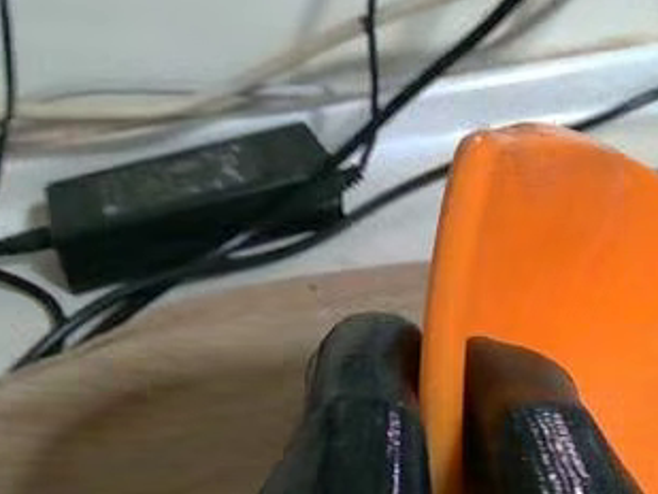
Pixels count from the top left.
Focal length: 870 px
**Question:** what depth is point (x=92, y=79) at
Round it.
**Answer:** Somewhere near 42 cm.

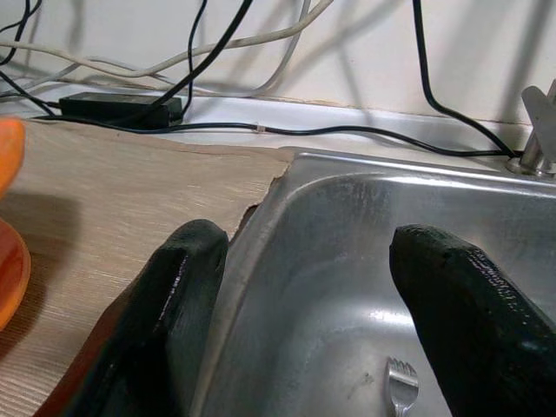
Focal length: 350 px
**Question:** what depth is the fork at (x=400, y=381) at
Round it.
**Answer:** Somewhere near 31 cm.

